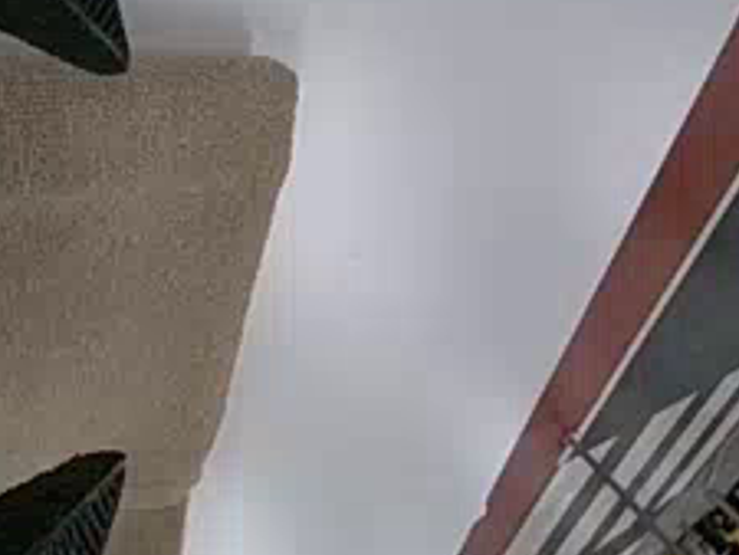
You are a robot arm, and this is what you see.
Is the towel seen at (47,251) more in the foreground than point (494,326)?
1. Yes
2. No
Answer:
1
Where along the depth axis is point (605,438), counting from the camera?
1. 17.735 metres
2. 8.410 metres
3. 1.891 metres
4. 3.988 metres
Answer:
4
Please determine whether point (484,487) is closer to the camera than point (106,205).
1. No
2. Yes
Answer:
1
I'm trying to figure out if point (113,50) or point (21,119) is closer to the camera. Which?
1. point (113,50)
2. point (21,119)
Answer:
1
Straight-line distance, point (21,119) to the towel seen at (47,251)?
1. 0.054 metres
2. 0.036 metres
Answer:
1
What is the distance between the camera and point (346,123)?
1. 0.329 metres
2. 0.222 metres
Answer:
1
